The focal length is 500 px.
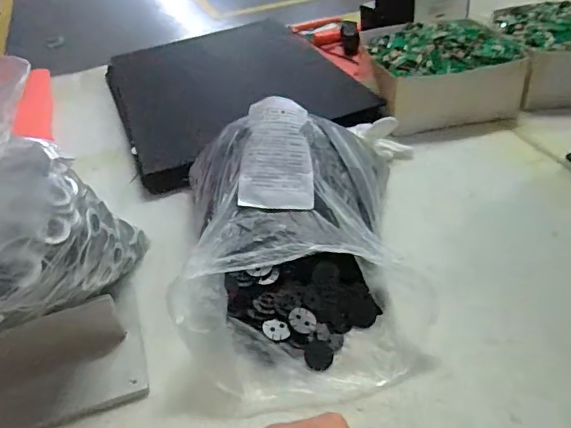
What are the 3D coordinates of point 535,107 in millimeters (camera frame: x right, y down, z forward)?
(379, -162, 754)

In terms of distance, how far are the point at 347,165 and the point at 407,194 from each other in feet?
0.503

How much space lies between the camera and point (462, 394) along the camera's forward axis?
0.409m

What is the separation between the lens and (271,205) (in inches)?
18.72

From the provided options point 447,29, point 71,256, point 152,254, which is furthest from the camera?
point 447,29

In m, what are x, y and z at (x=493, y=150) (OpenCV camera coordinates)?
(0.283, -0.087, 0.677)

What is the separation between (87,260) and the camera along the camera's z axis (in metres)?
0.430

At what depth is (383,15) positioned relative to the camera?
931 mm

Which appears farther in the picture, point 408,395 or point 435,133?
point 435,133

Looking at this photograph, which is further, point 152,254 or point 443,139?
point 443,139

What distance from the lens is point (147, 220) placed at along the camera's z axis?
0.632 m

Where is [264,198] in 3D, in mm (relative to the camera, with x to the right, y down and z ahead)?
(-20, -15, 476)

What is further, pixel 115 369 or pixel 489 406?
pixel 115 369

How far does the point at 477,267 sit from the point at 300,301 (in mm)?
197

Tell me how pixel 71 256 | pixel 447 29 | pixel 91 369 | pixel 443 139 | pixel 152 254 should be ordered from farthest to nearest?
pixel 447 29, pixel 443 139, pixel 152 254, pixel 91 369, pixel 71 256

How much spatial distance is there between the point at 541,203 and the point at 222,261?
385 mm

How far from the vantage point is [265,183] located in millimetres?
477

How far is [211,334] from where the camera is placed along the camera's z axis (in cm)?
44.6

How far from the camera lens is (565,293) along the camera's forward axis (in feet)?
1.559

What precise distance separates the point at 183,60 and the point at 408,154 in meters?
0.537

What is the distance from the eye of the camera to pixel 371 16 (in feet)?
3.150

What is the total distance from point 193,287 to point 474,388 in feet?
0.821

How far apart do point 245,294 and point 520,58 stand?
1.716 feet
